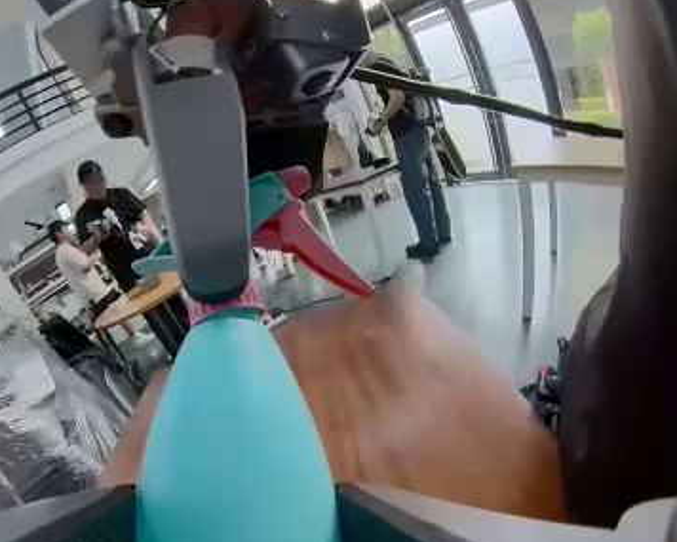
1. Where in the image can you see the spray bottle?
(232, 499)
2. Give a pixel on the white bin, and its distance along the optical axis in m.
I don't see a white bin.
